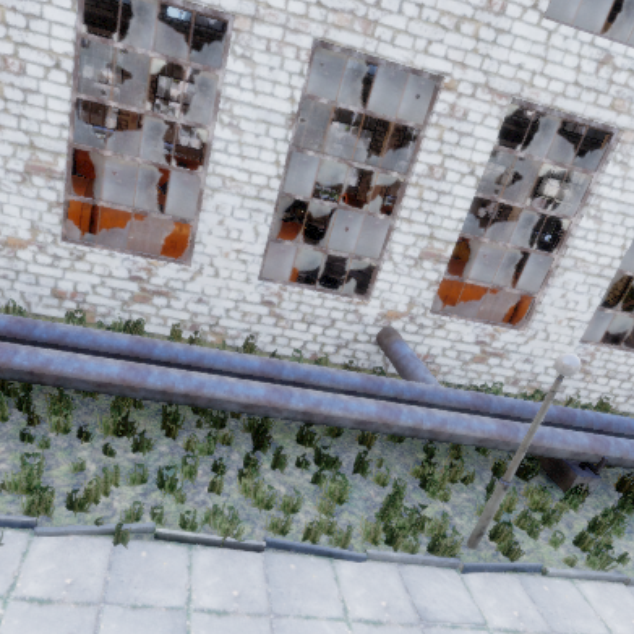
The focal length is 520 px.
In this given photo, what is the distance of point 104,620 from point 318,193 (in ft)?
147

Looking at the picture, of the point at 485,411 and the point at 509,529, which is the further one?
the point at 485,411

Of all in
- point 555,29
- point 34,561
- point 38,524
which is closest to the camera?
point 34,561

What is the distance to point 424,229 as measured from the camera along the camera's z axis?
41.8 feet

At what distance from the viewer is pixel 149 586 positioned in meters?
5.91

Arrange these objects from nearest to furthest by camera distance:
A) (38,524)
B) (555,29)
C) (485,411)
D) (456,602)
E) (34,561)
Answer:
(34,561) → (38,524) → (456,602) → (485,411) → (555,29)

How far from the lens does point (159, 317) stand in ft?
40.2

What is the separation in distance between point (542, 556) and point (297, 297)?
734 centimetres

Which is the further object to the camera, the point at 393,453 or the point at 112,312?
the point at 112,312

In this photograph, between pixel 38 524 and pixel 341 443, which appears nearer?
pixel 38 524

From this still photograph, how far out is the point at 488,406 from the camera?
35.5ft

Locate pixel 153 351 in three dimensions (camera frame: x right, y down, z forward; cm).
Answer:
(-293, 62, 897)

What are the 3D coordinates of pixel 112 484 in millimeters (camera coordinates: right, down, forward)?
(-3027, 2475, 7257)

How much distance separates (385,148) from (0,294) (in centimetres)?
2292

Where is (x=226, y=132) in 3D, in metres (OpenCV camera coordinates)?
(-1.95, -3.84, 11.05)

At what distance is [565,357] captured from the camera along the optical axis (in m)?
7.22

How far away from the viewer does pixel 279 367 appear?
9642 mm

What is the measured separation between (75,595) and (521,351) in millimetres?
12483

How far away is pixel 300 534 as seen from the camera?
7478 millimetres

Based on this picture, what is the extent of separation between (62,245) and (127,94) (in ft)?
60.9

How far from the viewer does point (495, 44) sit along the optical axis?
1152cm

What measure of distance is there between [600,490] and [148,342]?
9.76m

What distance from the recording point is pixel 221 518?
6.97 metres
